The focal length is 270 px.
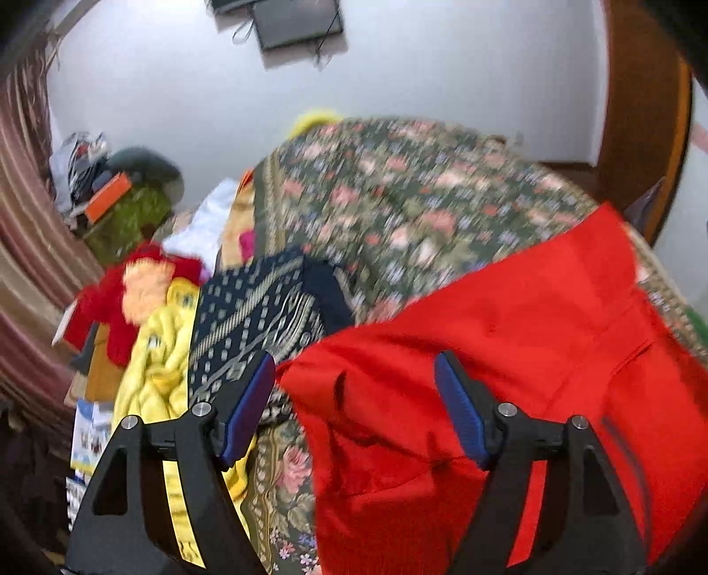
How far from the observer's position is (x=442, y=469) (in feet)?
0.614

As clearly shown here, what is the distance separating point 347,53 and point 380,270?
129.3 centimetres

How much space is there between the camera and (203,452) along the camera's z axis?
0.183 feet

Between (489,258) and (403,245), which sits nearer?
(489,258)

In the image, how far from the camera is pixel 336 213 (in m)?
0.475

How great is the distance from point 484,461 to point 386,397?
18.4 cm

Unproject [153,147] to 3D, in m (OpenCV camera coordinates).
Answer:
(-1.189, -0.815, 1.121)

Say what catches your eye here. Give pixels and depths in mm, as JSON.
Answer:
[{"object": "navy patterned garment", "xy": [261, 310], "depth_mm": 360}, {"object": "large red fleece jacket", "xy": [509, 354], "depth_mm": 212}, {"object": "floral bedspread", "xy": [398, 199], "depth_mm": 421}, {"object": "red plush toy", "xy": [128, 288], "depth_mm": 396}]

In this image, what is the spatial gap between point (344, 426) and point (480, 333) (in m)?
0.161

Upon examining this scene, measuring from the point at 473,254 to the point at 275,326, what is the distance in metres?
0.272

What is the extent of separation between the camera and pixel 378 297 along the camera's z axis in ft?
1.156

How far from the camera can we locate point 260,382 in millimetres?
96

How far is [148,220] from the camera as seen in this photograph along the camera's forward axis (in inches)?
45.28

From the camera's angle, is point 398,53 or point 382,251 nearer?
point 382,251

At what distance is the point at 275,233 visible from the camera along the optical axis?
52.3cm

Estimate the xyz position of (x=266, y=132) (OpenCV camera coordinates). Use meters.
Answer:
(-0.476, -0.825, 1.247)

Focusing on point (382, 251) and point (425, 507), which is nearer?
point (425, 507)

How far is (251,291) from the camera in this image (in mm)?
379
